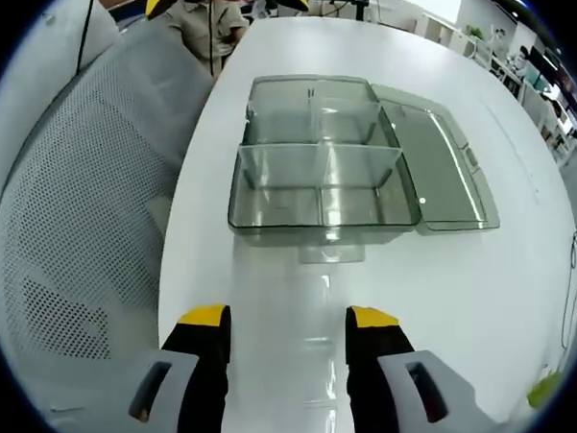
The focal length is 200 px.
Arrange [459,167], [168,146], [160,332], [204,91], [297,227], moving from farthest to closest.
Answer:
1. [204,91]
2. [168,146]
3. [459,167]
4. [160,332]
5. [297,227]

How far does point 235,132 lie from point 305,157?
0.11m

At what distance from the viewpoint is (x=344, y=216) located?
0.15m

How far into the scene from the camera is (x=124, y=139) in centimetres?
15.5

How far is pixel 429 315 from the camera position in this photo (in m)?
0.12

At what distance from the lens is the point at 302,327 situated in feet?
0.41

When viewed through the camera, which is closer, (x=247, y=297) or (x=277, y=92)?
(x=247, y=297)

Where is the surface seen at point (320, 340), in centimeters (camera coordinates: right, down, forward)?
(2.2, 8.6, 12.2)

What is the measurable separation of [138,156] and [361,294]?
0.25 metres

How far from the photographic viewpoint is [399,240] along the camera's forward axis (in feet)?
0.48

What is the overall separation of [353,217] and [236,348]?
0.441 feet

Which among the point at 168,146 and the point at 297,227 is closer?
the point at 297,227

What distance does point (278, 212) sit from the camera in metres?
0.16

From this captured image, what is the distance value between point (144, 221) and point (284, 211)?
0.453 ft

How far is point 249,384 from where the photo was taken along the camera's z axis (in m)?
0.11

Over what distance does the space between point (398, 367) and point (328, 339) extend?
0.08m

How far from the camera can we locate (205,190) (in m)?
0.17

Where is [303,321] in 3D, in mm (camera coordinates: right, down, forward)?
(11, 73, 128)

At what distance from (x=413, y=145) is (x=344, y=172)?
0.08 metres

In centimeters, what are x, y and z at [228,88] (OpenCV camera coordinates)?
(-8.8, -18.5, 24.3)

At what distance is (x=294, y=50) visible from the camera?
11.47 inches

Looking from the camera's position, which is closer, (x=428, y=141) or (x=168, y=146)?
(x=428, y=141)

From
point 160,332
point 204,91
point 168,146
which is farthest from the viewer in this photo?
point 204,91
